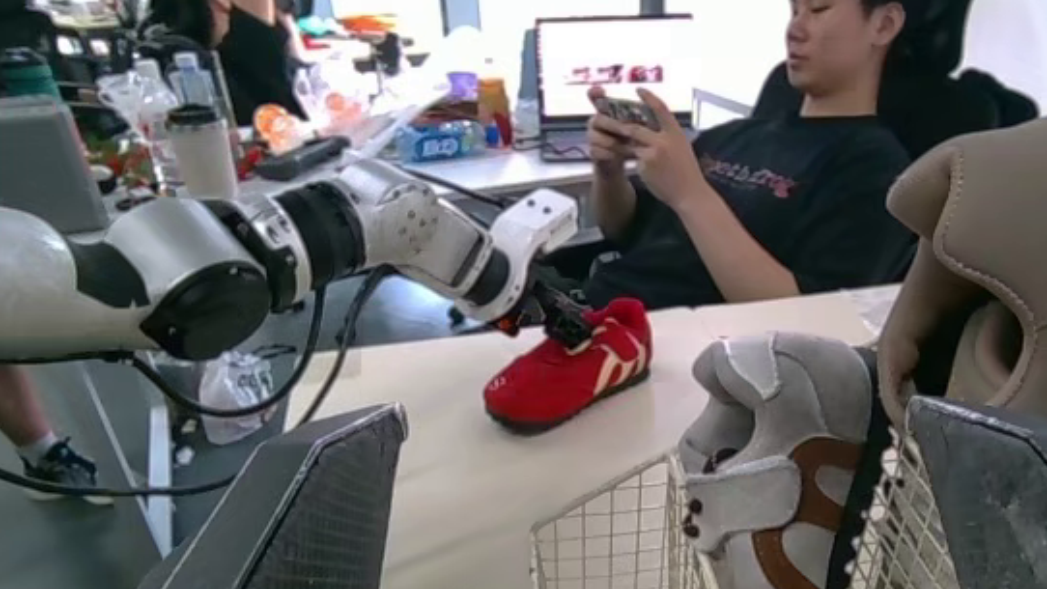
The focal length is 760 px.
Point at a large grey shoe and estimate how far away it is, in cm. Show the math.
Position in the image: (783, 450)
Edge pixels: (687, 523), (852, 553)
Span in pixels = √((852 - 687)² + (553 - 523)²) = 168 px
Actual span ≈ 6.0 cm
Depth = focal length · actual span / span in pixels = 760 · 6.0 / 168 = 27.1 cm
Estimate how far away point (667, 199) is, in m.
1.01
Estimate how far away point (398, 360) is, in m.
0.69
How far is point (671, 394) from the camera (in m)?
0.64
